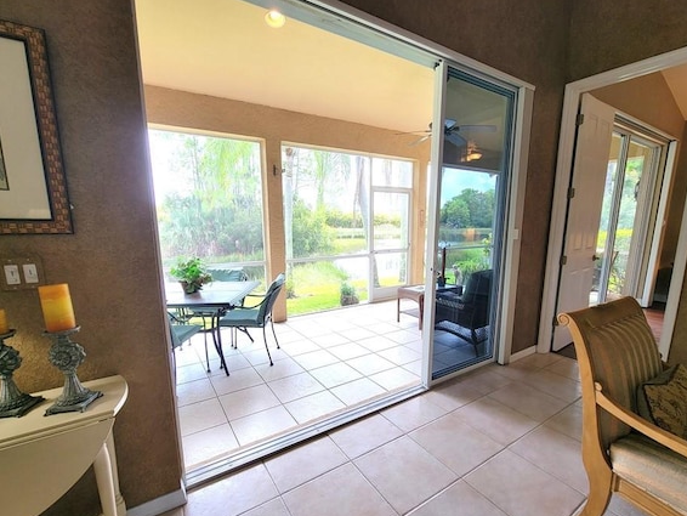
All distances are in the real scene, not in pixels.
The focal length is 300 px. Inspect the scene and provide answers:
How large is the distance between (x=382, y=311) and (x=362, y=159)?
7.81 ft

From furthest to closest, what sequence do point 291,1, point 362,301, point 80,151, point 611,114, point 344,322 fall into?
point 362,301 → point 344,322 → point 611,114 → point 291,1 → point 80,151

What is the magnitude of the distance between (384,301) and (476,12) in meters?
3.93

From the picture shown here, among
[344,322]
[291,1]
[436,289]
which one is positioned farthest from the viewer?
[344,322]

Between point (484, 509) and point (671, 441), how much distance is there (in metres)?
0.81

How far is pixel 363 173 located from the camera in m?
4.82

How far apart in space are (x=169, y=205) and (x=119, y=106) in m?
2.55

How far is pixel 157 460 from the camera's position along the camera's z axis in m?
1.38

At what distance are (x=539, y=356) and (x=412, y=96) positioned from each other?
312cm

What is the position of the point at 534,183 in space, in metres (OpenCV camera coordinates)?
(1.69, -0.65, 2.65)

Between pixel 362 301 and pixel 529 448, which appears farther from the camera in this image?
pixel 362 301

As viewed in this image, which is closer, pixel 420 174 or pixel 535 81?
pixel 535 81

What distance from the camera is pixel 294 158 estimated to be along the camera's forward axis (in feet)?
13.8

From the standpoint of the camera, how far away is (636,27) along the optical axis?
230 centimetres

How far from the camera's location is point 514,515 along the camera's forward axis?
1.33m

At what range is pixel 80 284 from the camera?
117cm

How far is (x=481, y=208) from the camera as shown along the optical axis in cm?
263

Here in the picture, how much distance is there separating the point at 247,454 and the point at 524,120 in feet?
10.2

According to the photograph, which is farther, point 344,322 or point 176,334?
point 344,322

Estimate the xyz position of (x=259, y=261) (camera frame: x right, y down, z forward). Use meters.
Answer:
(-1.11, 0.06, 4.04)

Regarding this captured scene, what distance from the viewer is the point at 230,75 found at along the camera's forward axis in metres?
2.98

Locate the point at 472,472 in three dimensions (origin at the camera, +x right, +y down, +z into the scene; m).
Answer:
(0.70, 1.16, 1.56)

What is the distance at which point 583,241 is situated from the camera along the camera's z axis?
298cm
